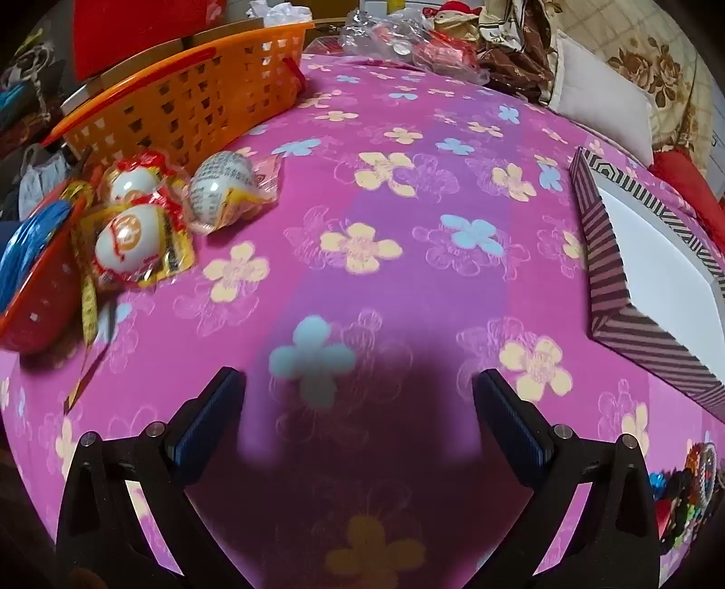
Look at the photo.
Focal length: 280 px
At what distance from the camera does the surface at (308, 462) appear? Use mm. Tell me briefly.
99 millimeters from the camera.
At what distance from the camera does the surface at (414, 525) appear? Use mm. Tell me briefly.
83 millimeters from the camera.
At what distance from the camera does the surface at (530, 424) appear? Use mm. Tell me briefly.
69 millimeters from the camera.
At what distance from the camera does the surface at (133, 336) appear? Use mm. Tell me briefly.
126 millimeters from the camera.
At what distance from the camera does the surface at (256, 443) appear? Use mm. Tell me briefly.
102 millimeters from the camera.
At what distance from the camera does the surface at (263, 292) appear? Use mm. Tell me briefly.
142 millimeters from the camera.
